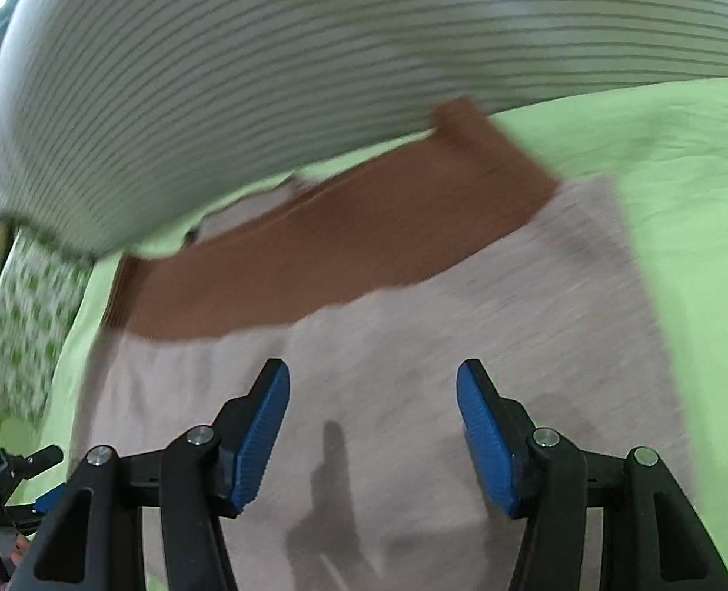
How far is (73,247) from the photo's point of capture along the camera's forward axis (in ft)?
1.269

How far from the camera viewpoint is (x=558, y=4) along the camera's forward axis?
0.529ft

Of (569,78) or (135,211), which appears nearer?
(569,78)

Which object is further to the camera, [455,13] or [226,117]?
[226,117]

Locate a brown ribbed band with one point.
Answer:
(329, 250)

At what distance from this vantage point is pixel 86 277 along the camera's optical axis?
451 millimetres

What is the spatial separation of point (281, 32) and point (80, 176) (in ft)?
0.882

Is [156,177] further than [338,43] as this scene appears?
Yes

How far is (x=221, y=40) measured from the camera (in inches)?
8.01

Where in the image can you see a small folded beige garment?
(434, 355)

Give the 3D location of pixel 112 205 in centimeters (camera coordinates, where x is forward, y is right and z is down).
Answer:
(32.6, -28.1, -9.5)

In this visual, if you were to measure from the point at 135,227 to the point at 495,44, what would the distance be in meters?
0.410

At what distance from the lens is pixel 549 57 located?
0.656 ft

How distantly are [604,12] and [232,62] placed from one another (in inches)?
11.08

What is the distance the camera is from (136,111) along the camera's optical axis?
9.58 inches

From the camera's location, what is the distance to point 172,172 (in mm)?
301

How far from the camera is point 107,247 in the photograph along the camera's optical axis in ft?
1.271

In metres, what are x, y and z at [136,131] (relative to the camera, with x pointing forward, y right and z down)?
(0.260, -0.209, -0.146)

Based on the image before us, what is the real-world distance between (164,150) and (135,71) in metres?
0.084
